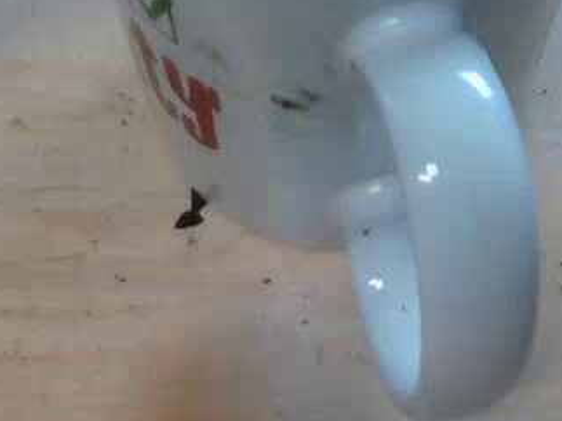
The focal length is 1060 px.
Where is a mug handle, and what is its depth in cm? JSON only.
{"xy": [441, 232], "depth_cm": 13.7}
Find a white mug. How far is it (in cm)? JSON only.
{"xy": [327, 77], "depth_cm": 15.8}
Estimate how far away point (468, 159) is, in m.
0.135
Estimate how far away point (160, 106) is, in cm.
20.0
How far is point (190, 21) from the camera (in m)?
0.156
